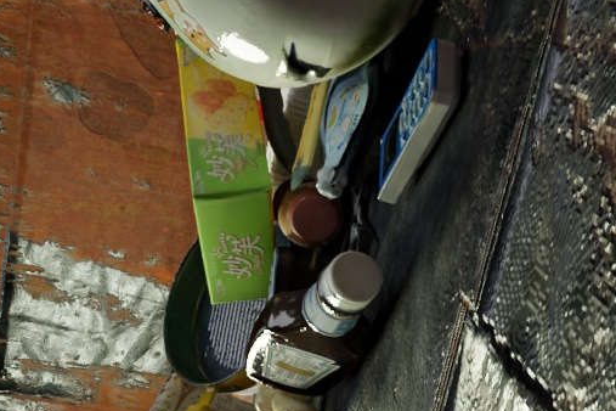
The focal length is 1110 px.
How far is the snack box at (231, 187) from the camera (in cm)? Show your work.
Edge pixels: (182, 40), (212, 303)
True size ≈ 24.7 cm
Apparent size = √((212 − 182)² + (303 − 40)²) = 265 px
Distance = focal length × true size / apparent size = 1110 × 24.7 / 265 = 103.5 cm
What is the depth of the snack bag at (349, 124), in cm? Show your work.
Edge pixels: (370, 64), (326, 197)
True size ≈ 11.6 cm
Apparent size = √((370 − 326)² + (197 − 64)²) = 140 px
Distance = focal length × true size / apparent size = 1110 × 11.6 / 140 = 92.0 cm
